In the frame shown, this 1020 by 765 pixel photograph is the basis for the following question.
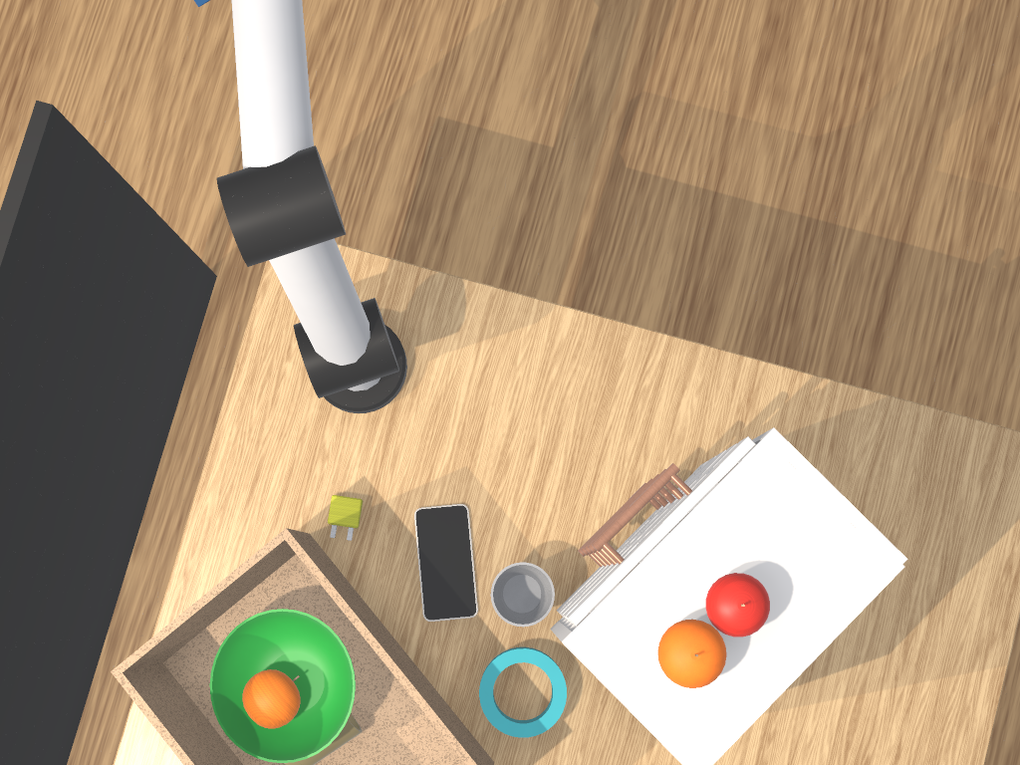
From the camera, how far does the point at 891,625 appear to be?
80.83 inches

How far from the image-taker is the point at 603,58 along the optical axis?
288.0cm

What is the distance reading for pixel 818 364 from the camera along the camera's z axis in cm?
281.0

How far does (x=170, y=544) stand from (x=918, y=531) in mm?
1333

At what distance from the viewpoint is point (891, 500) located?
6.802ft

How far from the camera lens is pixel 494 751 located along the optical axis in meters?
2.03

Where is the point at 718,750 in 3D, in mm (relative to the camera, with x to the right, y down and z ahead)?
(211, 373, 1600)

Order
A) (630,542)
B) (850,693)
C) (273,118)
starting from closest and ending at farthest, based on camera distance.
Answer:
1. (273,118)
2. (630,542)
3. (850,693)

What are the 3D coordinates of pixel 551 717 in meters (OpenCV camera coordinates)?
(0.052, 0.423, 1.991)

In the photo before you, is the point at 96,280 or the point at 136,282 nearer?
the point at 96,280

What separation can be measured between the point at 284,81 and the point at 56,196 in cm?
45.0

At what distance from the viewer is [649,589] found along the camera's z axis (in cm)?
162.0

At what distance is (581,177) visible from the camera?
2852 mm

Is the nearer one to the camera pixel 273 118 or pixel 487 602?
pixel 273 118

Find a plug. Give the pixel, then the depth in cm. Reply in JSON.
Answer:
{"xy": [345, 514], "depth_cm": 205.4}

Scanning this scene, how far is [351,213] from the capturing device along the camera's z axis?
9.328ft

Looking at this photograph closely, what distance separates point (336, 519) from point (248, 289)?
0.88 meters

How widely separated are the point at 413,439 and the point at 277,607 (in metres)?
0.28
